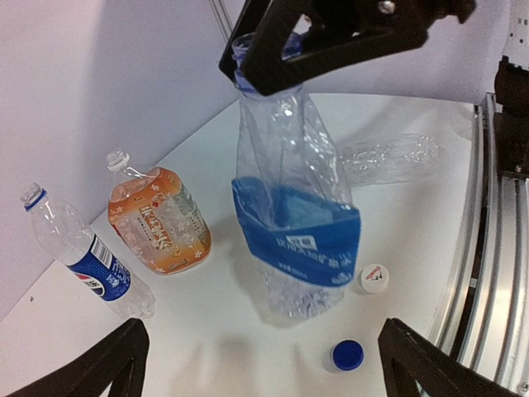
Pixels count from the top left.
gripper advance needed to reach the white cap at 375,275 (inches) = 6.3
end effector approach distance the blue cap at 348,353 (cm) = 8.7
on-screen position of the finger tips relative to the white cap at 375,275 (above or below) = below
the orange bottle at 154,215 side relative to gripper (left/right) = left
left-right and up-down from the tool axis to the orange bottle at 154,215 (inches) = left 5.5 / down 3.2
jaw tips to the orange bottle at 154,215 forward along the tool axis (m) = 0.237
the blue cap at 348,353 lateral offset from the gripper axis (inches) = right 3.3
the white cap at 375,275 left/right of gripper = right
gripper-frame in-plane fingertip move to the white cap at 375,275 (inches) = right 4.9 / down 4.5
